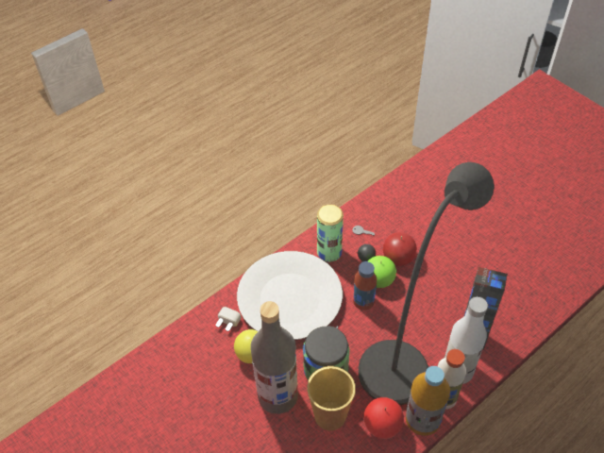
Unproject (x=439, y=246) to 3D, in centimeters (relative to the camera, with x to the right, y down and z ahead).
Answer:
(29.7, 4.4, 160.0)

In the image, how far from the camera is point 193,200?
267.4 centimetres

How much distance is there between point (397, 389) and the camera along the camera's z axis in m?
1.37

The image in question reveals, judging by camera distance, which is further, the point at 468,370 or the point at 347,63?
the point at 347,63

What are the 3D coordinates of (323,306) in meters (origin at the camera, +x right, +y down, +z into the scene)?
(0.043, 0.162, 1.502)

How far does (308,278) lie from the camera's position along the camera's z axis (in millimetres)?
1549

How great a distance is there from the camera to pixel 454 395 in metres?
1.33

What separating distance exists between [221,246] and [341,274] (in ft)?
3.43

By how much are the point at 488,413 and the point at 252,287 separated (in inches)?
38.69

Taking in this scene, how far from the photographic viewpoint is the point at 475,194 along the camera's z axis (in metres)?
1.21

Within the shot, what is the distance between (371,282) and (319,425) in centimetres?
28.7

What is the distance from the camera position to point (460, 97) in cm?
253.9

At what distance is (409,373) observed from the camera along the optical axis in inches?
54.90

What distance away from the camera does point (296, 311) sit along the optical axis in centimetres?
150.0

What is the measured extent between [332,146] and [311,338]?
5.143 ft

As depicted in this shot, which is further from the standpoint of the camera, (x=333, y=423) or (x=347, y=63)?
(x=347, y=63)

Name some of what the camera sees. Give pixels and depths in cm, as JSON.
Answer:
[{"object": "bottle", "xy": [364, 286], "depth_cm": 143.8}, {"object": "ball", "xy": [366, 252], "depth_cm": 154.9}]
